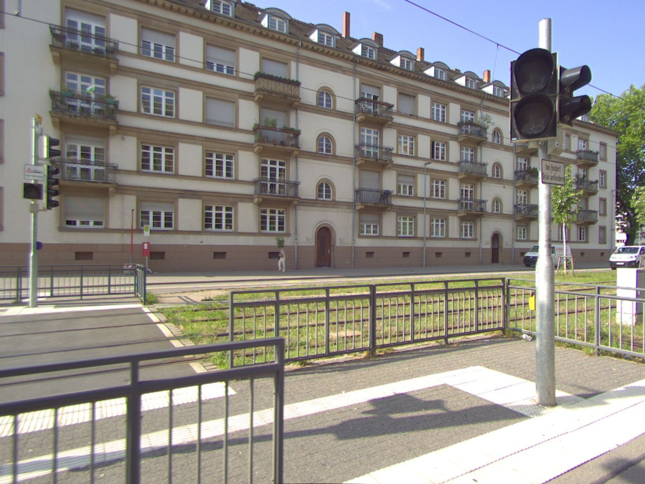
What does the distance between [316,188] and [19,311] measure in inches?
836

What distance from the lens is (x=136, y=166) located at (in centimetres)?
2224

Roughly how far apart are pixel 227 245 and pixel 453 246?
20.1 meters

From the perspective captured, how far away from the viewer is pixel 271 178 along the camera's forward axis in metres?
26.5

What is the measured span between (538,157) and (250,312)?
6538mm

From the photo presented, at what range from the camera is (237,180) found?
25212mm

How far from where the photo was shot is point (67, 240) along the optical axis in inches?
814

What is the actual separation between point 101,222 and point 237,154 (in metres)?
8.75

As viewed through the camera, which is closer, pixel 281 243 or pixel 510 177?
pixel 281 243

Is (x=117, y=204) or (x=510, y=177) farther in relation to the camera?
(x=510, y=177)

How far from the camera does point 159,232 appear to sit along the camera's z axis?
22906 millimetres

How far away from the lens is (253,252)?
25.7 metres

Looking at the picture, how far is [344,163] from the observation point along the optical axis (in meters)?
29.2

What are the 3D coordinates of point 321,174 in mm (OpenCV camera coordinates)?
(-88, -4593, 28247)

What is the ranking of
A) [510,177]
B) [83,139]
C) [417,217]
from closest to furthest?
[83,139]
[417,217]
[510,177]

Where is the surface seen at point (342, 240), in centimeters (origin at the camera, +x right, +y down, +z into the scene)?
(145, -8, 2916)

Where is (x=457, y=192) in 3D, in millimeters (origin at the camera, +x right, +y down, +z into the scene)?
(11962, -4168, 35182)

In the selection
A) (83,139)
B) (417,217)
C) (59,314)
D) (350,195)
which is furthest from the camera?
(417,217)

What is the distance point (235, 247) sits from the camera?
82.4ft

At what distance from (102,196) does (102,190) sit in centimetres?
31

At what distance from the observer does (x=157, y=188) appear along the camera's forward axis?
22.8 metres

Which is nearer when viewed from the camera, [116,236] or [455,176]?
[116,236]

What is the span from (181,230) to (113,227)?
11.8 ft
